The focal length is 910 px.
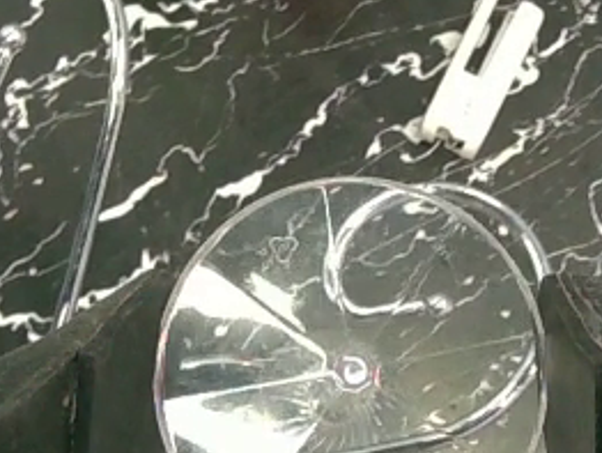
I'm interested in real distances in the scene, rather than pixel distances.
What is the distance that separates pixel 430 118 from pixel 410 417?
14.75 inches

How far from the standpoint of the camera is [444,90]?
51.7cm

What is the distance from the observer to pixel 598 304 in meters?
0.121

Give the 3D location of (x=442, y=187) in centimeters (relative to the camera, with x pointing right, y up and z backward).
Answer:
(8.4, 2.3, -52.8)

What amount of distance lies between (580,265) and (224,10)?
0.878 feet

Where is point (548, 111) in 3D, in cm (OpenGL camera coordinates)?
(15.2, 7.0, -53.9)

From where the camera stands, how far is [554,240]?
520mm

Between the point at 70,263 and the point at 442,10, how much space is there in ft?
0.882

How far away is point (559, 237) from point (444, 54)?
13.4cm

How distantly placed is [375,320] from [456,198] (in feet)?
1.224

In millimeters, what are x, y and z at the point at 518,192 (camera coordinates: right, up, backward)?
(130, 21, -529)

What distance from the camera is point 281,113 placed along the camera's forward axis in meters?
0.548

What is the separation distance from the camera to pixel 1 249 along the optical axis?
53.9 centimetres

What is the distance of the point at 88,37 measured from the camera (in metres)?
0.567

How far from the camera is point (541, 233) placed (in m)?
0.522

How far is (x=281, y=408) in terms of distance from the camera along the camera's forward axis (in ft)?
0.509

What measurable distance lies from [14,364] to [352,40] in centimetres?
47.6

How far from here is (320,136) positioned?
54.4cm
